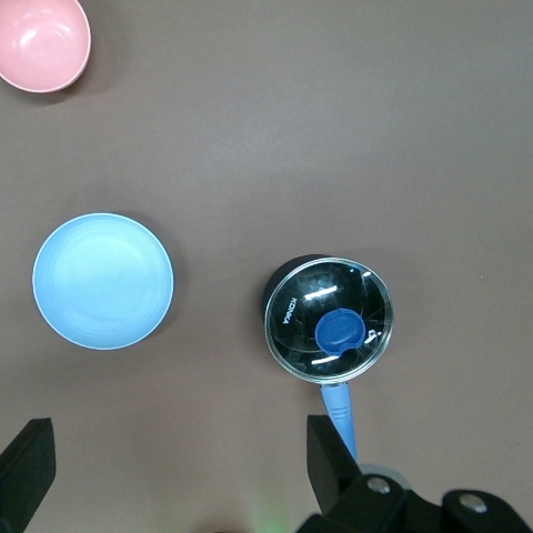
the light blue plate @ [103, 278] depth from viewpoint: 634 millimetres.
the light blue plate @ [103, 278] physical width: 198 millimetres.
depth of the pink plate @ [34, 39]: 567 millimetres.
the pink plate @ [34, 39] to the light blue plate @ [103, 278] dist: 335 millimetres.
